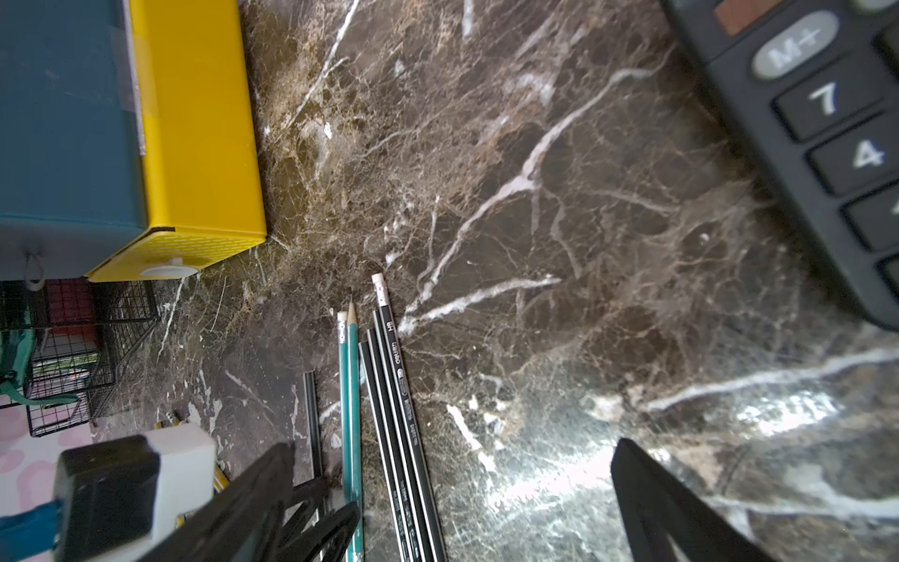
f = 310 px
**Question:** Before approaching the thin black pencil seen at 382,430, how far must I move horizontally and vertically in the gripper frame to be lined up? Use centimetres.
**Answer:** left: 4.2 and down: 8.2

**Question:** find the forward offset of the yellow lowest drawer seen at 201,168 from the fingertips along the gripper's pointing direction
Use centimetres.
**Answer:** 16.6

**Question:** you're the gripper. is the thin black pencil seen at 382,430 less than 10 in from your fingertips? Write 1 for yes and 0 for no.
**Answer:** 1

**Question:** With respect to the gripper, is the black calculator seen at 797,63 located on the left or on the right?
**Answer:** right

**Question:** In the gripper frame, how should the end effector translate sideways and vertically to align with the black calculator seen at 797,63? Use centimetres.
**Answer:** right: 9.7 and up: 10.0

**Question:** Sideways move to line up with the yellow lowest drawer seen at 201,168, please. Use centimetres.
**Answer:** left: 17.3

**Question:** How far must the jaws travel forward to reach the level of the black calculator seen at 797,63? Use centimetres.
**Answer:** 4.2

